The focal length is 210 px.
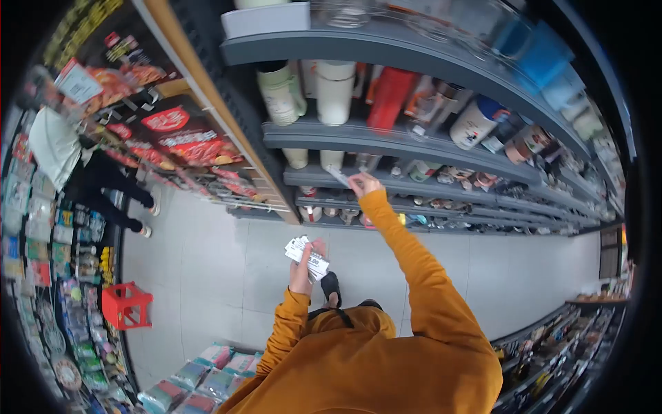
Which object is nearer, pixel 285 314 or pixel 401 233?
pixel 285 314

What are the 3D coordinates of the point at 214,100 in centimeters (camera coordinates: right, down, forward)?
(-15.0, -15.8, 24.5)

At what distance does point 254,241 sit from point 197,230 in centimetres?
48.3

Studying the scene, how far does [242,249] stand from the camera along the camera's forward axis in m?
1.498

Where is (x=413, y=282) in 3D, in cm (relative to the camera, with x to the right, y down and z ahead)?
(20.8, 15.6, 41.2)

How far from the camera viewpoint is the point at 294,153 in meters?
0.618

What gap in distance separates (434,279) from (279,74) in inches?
18.77

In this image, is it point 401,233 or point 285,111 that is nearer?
point 285,111

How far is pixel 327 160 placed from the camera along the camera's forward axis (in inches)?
25.31

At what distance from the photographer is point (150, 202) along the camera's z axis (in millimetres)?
1461

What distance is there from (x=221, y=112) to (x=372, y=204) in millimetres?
389

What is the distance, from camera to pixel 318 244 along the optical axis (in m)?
0.518

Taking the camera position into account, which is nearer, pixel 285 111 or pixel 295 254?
pixel 285 111

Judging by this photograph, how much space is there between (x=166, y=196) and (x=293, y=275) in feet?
5.628

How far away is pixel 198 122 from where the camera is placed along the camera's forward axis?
267 mm

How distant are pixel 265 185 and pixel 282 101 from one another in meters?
0.252

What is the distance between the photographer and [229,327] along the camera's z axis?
1384 millimetres

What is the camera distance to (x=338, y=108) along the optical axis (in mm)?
391

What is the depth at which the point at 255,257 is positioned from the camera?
1.504 metres

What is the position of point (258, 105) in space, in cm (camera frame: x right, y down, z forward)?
(-12.7, -22.2, 38.9)

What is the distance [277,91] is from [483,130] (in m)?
0.440
